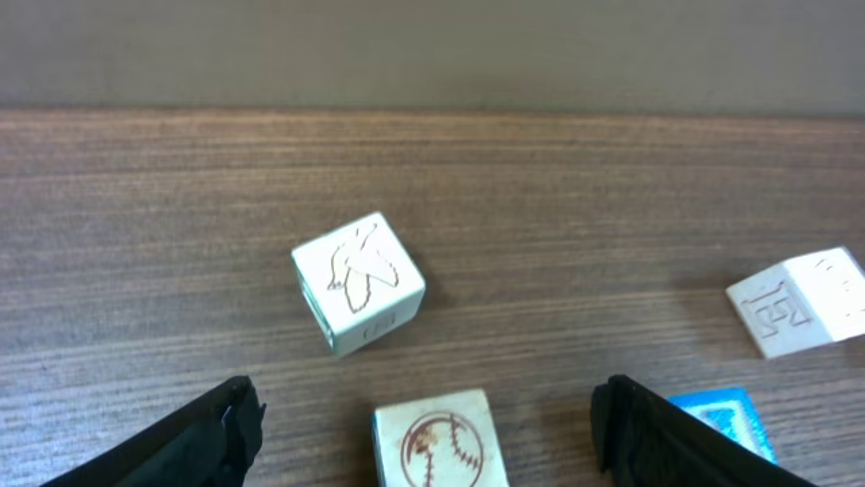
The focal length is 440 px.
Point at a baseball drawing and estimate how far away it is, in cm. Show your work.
Position in the image: (435, 443)
Edges: (402, 449), (483, 449)
Span in the image = 483 − 402 = 81 px
Real span ≈ 2.1 cm
Depth = focal length × real span ÷ span in the image = 440 × 2.1 ÷ 81 = 11.4 cm
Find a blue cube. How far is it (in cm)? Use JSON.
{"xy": [725, 414], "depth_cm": 12.7}
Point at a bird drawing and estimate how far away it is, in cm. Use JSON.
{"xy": [360, 282], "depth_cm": 13.0}
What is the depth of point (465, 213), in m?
0.186
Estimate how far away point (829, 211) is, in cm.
22.3
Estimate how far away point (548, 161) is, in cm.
20.7
